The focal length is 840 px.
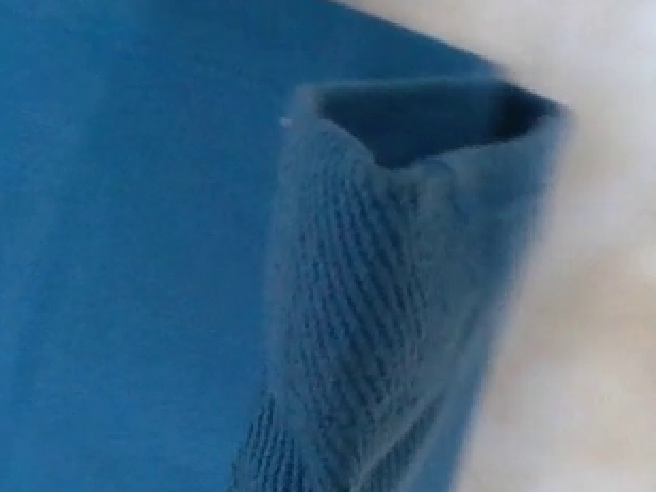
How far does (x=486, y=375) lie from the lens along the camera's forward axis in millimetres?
183

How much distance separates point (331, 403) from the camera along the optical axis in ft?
0.356

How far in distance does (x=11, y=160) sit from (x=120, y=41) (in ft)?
0.154

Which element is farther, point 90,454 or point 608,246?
point 90,454

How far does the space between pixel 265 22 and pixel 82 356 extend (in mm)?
99

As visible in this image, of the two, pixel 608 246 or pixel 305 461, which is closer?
pixel 305 461

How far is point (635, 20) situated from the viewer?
0.172m

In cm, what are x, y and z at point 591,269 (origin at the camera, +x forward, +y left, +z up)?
(17.4, -5.3, -0.5)

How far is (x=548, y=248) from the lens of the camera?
17.8 centimetres

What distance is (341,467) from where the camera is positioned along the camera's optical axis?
10.6 centimetres

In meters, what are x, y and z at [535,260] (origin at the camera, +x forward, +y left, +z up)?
(0.179, -0.043, -0.003)

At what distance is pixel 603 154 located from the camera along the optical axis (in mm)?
174

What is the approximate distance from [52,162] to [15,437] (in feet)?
0.259

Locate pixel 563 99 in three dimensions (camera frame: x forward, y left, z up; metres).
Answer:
(0.177, -0.048, 0.030)

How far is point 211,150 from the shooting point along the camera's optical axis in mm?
206

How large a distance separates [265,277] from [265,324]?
0.012 meters

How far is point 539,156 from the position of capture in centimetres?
17.5

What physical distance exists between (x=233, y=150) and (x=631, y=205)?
0.091 metres

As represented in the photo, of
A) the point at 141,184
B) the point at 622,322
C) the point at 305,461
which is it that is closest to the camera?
the point at 305,461

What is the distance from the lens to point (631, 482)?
0.561 ft

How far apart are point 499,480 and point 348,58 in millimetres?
99

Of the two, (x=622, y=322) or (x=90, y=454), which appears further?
(x=90, y=454)

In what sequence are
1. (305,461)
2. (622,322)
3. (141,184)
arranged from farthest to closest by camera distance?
(141,184)
(622,322)
(305,461)
